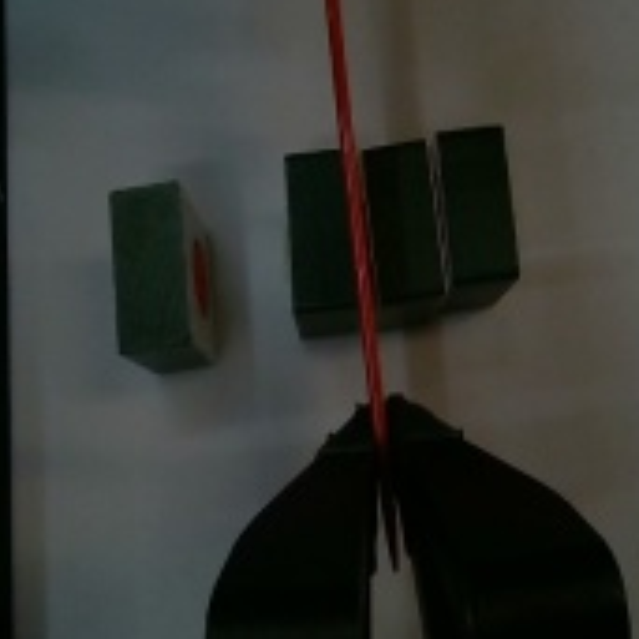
Estimate how far the spot at pixel (569, 338) lies from the spot at pixel (483, 84) in the physical scene. I need it in m.
approximately 0.073 meters
The spot at pixel (207, 517) vs the spot at pixel (117, 50): is the first one nearer the camera?
yes
Quick one: depth of the spot at pixel (569, 338), in m?
approximately 0.180 meters
